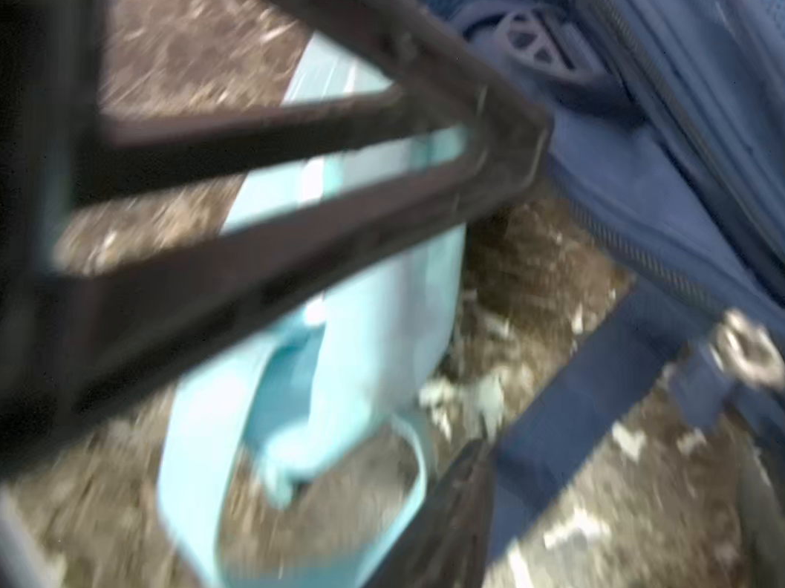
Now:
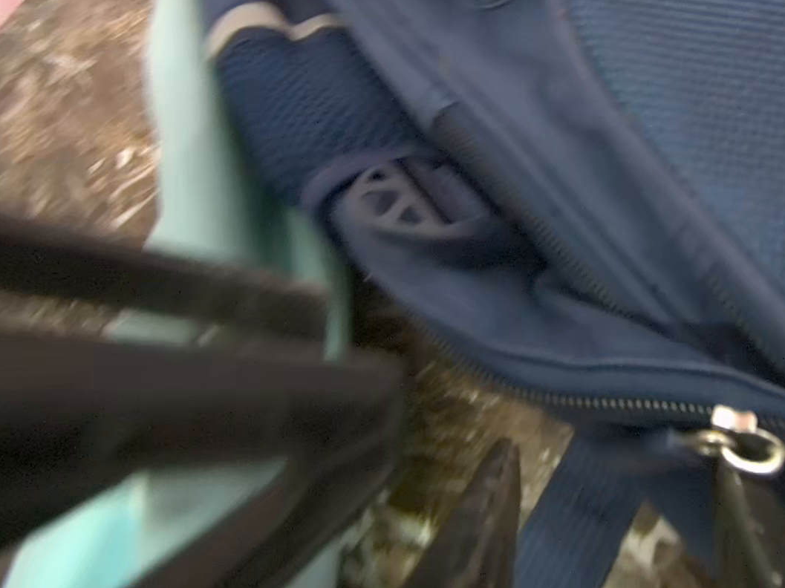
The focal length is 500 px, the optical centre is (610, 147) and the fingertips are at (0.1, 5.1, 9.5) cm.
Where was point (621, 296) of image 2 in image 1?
[717, 150]
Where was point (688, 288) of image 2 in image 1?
[775, 156]
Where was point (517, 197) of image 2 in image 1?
[642, 54]
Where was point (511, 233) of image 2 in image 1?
[620, 91]
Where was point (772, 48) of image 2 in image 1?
out of view
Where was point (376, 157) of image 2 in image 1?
[516, 5]
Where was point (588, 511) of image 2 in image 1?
[641, 336]
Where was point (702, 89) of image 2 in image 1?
out of view
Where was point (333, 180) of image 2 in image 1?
[478, 14]
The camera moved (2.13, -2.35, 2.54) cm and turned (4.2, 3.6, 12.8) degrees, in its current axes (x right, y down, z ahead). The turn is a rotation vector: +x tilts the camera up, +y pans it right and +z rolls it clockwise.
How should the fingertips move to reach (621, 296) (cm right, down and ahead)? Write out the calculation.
Match in image 1: (717, 150)
Lens distortion: small
Without the rotation = (717, 150) rotated by (-4.2, -3.6, -12.8) degrees = (687, 166)
Parallax in y = 166 − 296 = -130 px
Pixels from centre = 166 − 147 = 19 px
Depth = (focal length × move down − pixels from centre × move ahead) / parallax = (500 × (-2.35) − 19 × 2.54) / (-130) = (-1175 − 48.26) / (-130) = -1223.26 / (-130) = 9.4 cm
Right of the camera ≈ 0.2 cm
Down from the camera ≈ 2.6 cm
From the fingertips = (right, down, depth) − fingertips = (0.2, 2.6, 9.4) − (0.1, 5.1, 9.5) = (0.1, -2.5, -0.1) cm
Between the fingers? no
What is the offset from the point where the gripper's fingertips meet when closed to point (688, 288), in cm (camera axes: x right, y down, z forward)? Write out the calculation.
Match in image 1: (775, 156)
Lens distortion: small
Without the rotation = (775, 156) rotated by (-4.2, -3.6, -12.8) degrees = (743, 159)
Parallax in y = 159 − 288 = -129 px
Pixels from centre = 159 − 147 = 12 px
Depth = (focal length × move down − pixels from centre × move ahead) / parallax = (500 × (-2.35) − 12 × 2.54) / (-129) = (-1175 − 30.48) / (-129) = -1205.48 / (-129) = 9.3 cm
Right of the camera = (x − centre x) × depth / focal length = (688 − 610) × 9.3 / 500 = 1.5 cm
Down from the camera = (y − centre y) × depth / focal length = (288 − 147) × 9.3 / 500 = 2.6 cm
From the fingertips = (right, down, depth) − fingertips = (1.5, 2.6, 9.3) − (0.1, 5.1, 9.5) = (1.4, -2.5, -0.2) cm
Between the fingers? no
